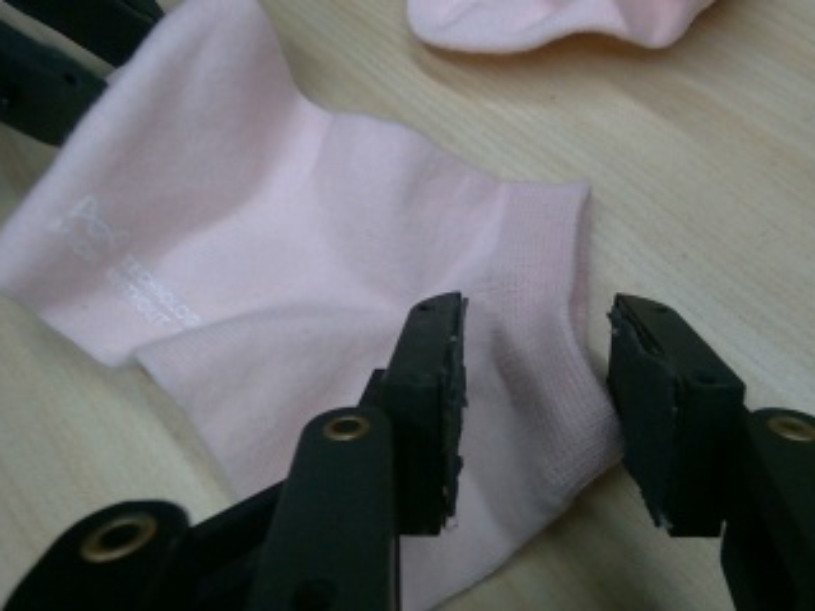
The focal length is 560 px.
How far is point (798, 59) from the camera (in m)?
0.144
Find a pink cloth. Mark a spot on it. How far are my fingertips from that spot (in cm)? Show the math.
Where the fingertips would meet: at (534, 337), depth: about 11.2 cm
Pink cloth: at (238, 227), depth: about 13.0 cm
Forward = object depth - fingertip depth = 13.0 - 11.2 = 1.8 cm
Right of the fingertips: about -6.8 cm
Down from the fingertips: about -2.5 cm
Distance = sqrt(forward^2 + right^2 + down^2) = sqrt(1.8^2 + (-6.8)^2 + (-2.5)^2) = 7.5 cm
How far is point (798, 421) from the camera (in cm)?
6.3
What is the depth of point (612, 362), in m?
0.091
